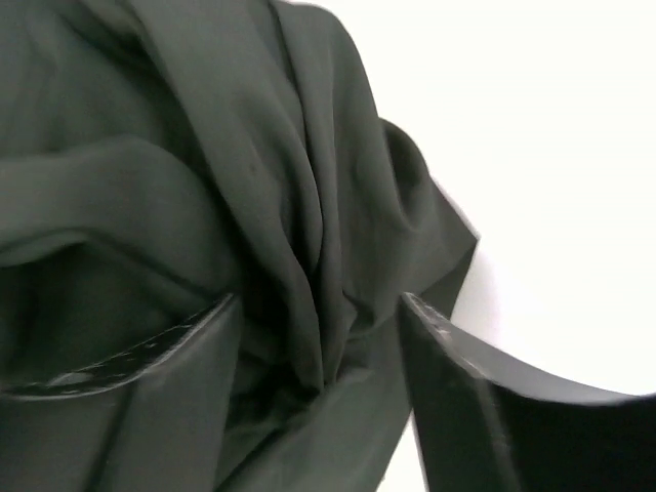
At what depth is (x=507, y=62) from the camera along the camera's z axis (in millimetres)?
248

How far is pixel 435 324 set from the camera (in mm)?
111

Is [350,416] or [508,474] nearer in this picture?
[508,474]

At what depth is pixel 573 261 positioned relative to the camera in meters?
0.227

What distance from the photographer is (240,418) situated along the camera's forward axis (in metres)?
0.147

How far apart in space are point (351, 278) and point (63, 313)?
0.112 metres

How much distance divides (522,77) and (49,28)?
0.785ft

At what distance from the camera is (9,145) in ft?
0.394

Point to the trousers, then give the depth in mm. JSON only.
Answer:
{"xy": [204, 155], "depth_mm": 117}

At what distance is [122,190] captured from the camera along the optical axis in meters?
0.107

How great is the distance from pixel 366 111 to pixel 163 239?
3.96 inches

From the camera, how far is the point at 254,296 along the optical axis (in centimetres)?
14.4

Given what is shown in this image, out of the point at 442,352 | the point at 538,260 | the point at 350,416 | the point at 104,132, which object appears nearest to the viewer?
the point at 442,352

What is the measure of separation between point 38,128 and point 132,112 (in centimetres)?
2.8

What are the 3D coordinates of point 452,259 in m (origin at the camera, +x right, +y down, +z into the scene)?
(0.073, 0.006, 0.235)

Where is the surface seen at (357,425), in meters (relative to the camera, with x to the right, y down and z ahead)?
(0.015, 0.090, 0.204)

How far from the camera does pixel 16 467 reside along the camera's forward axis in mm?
47

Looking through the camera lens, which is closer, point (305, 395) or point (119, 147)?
point (119, 147)
